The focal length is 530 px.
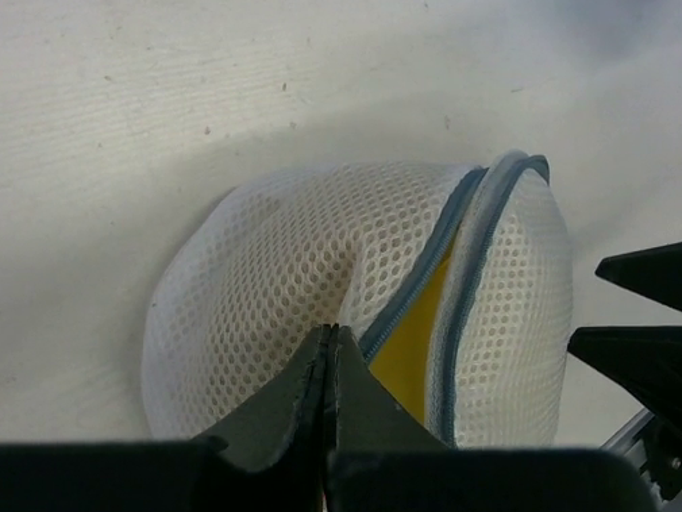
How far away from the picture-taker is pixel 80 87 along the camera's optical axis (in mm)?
209

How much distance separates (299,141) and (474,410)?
15.1 centimetres

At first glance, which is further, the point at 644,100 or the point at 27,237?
the point at 644,100

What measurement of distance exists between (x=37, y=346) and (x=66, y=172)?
0.069m

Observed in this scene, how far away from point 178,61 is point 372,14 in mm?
105

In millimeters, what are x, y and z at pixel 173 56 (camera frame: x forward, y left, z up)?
(225, 71, 85)

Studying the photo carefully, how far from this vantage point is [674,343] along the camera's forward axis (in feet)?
0.650

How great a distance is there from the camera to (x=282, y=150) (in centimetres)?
25.2

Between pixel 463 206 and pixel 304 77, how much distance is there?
0.415 feet

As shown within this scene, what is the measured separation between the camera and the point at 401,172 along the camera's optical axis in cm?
18.0

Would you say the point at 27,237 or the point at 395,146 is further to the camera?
the point at 395,146

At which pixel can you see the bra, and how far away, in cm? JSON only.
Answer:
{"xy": [409, 346], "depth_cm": 16.6}

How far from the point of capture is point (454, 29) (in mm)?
296

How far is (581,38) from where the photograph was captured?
1.146 feet

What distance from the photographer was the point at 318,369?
0.108m

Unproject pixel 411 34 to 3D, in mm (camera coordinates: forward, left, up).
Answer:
(282, -38, 121)

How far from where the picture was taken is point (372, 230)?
0.531 feet

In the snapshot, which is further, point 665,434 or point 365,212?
point 665,434
